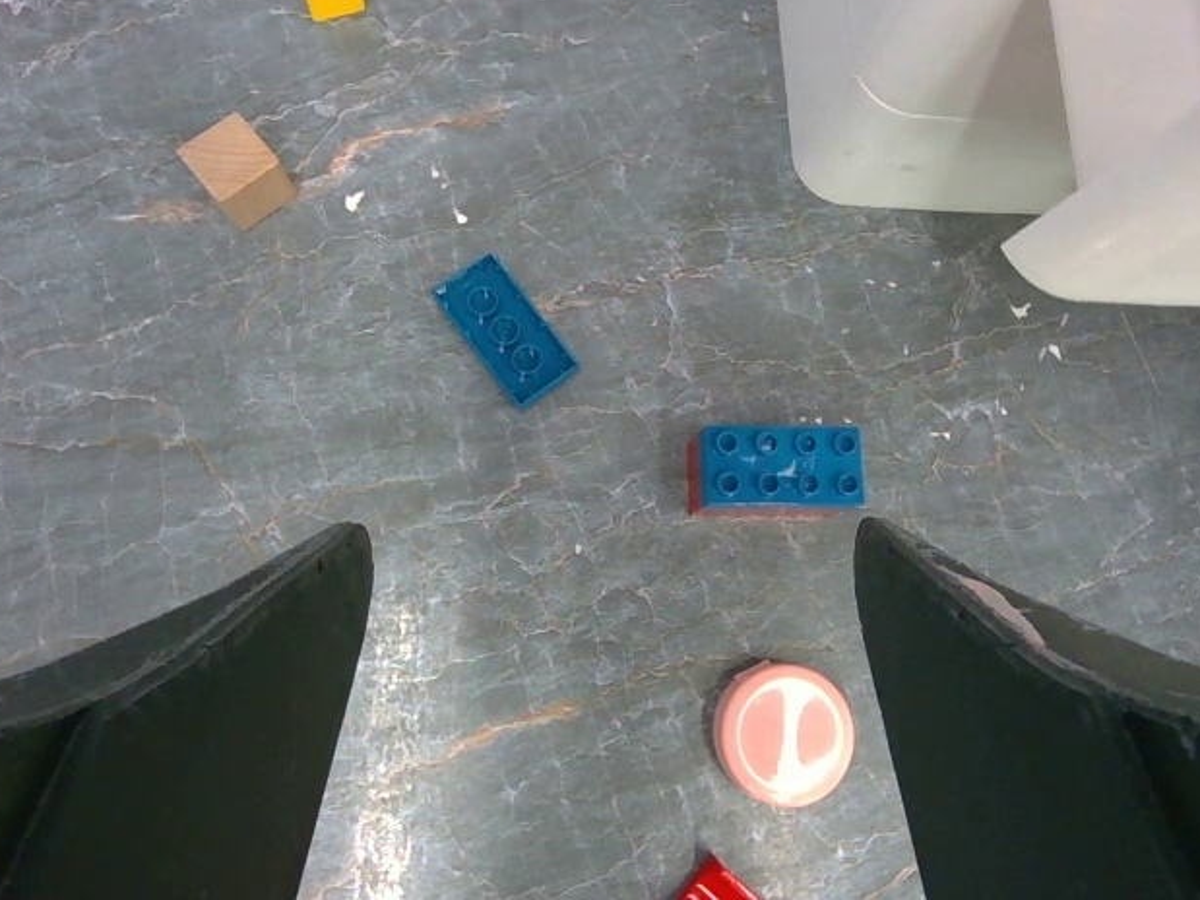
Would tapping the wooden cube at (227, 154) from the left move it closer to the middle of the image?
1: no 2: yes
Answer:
2
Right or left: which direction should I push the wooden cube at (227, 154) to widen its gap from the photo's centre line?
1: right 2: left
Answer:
2
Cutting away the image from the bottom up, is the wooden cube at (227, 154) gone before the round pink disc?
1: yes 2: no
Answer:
2
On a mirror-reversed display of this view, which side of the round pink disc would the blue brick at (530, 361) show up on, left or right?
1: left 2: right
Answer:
2
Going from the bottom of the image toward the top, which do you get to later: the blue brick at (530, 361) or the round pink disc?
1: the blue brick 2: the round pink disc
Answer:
1
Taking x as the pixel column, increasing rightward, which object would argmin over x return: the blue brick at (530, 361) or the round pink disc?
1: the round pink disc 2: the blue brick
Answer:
2
